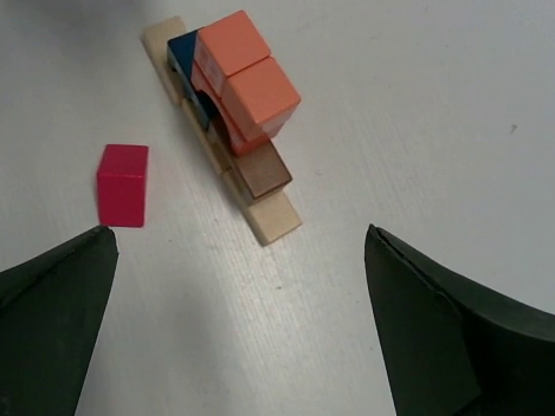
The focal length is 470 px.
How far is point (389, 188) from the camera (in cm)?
35.7
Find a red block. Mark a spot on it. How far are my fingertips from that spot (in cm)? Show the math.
Where the fingertips would meet: at (239, 238), depth ≈ 14.9 cm
Red block: at (121, 176), depth ≈ 29.2 cm
Forward = object depth - fingertip depth = 29.2 - 14.9 = 14.3 cm
Right of the fingertips ≈ -8.1 cm
Down from the fingertips ≈ -2.3 cm
Total distance = sqrt(forward^2 + right^2 + down^2) = sqrt(14.3^2 + (-8.1)^2 + (-2.3)^2) = 16.6 cm
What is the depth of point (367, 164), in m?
0.357
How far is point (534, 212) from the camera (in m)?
0.375
